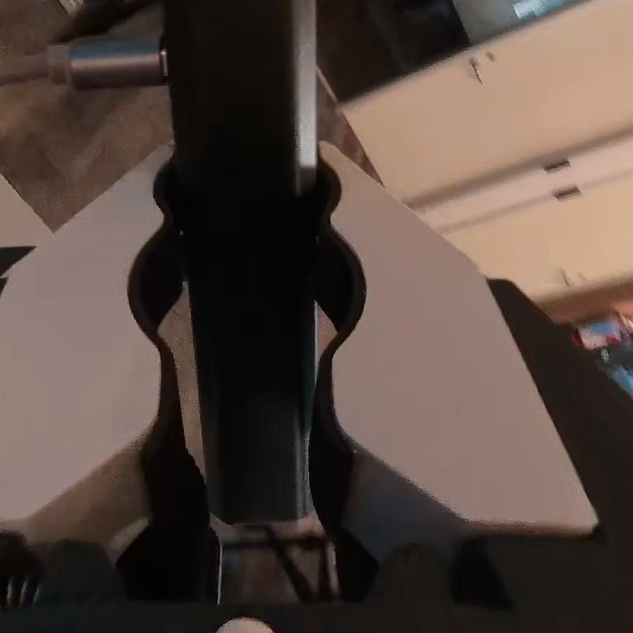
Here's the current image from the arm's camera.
In terms of distance to the camera, between the spot at pixel column 41, row 95 and the spot at pixel column 157, row 532 the larger belongs to the spot at pixel column 41, row 95.
In camera coordinates, the spot at pixel column 77, row 300 has a depth of 8.9 cm.
The photo places the spot at pixel column 534, row 67 at a depth of 392.9 cm.
Comparing how far the spot at pixel column 460, row 55 and the spot at pixel column 102, row 358 are from the camera, the nearer is the spot at pixel column 102, row 358.
Going straight from the spot at pixel column 77, row 300 to the spot at pixel column 102, row 358 covers 1.2 cm.
